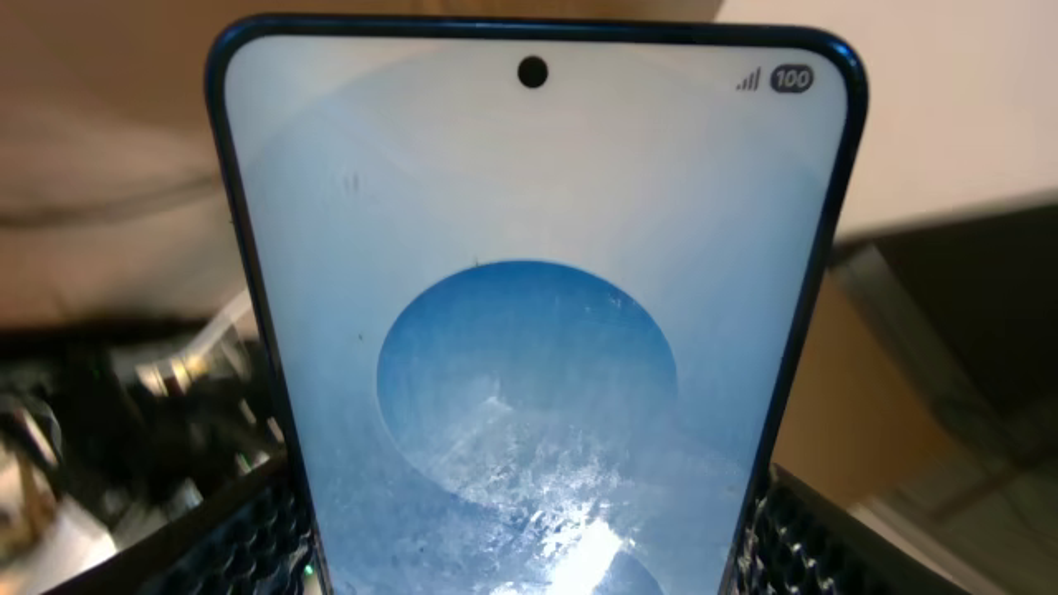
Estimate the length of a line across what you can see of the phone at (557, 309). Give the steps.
Actual span ≈ 7.6 cm
Edges: (255, 303), (809, 315)
Apparent span = √((809 - 255)² + (315 - 303)²) = 554 px
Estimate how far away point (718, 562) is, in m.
0.091
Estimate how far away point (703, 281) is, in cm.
7.2
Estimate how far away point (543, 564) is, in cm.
9.2
